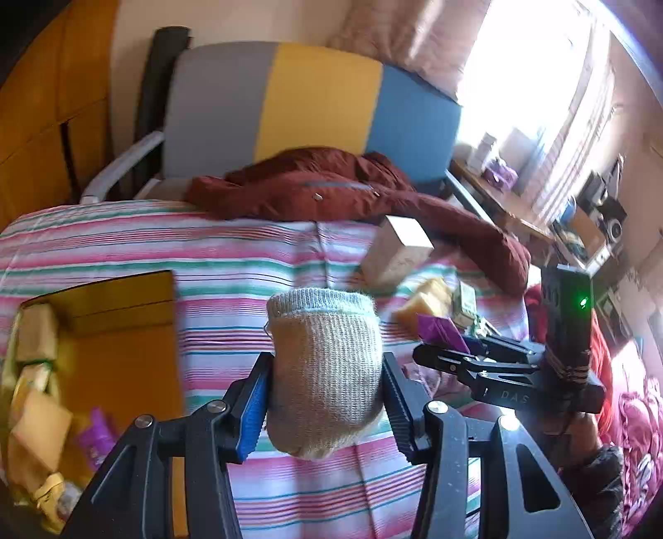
Which half, top or bottom, does the yellow sponge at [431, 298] occupy after the frame is given a three-quarter turn clockwise?
Answer: Top
Which half of the photo should I crop off to remove the yellow sponge, right or left?
Answer: Right
